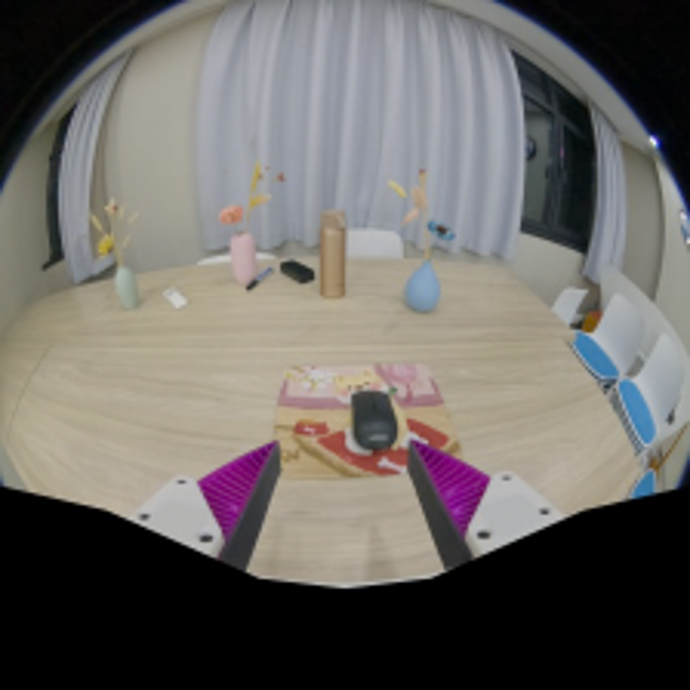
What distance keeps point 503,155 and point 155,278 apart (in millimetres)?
1699

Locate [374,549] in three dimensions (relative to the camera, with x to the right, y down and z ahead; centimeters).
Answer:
(3.2, 22.7, 23.1)

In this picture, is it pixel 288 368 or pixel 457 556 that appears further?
pixel 288 368

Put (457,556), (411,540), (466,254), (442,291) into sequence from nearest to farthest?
(457,556)
(411,540)
(442,291)
(466,254)

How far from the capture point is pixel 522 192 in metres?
1.068

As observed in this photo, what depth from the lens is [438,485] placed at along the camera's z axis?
0.346ft

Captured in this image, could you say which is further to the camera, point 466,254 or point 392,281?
point 466,254

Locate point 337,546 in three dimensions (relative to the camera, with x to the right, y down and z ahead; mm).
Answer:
(-9, 223, 233)

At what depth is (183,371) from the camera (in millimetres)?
435

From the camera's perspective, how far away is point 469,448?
1.121 feet

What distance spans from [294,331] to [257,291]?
0.226m

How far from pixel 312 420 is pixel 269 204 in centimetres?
101.3

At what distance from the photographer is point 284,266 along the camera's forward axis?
0.771 m

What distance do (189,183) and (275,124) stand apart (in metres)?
0.507

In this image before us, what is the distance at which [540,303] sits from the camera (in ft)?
2.513

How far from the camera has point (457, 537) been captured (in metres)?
0.067

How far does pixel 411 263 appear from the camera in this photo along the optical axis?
36.19 inches

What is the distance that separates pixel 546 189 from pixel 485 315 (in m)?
1.617

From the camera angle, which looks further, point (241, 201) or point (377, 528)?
point (241, 201)

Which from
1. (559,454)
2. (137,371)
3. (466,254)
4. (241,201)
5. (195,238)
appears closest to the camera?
(559,454)

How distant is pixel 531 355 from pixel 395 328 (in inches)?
13.29

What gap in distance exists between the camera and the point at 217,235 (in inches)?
44.56

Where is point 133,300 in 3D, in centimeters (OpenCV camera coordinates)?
(-62.1, -12.8, 59.9)
